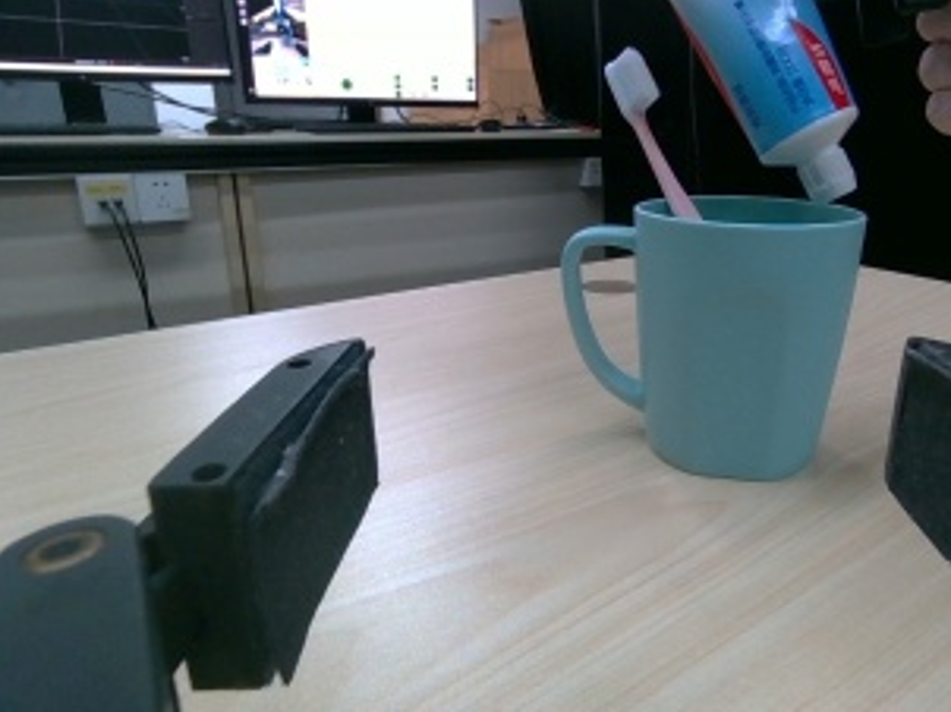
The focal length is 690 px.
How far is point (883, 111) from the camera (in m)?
1.03
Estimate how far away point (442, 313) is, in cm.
48.4
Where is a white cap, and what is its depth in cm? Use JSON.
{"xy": [826, 171], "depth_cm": 24.6}
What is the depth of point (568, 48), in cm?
166.9
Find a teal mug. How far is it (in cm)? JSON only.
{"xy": [747, 272], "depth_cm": 23.2}
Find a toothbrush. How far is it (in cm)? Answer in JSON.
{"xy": [631, 80], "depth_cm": 29.3}
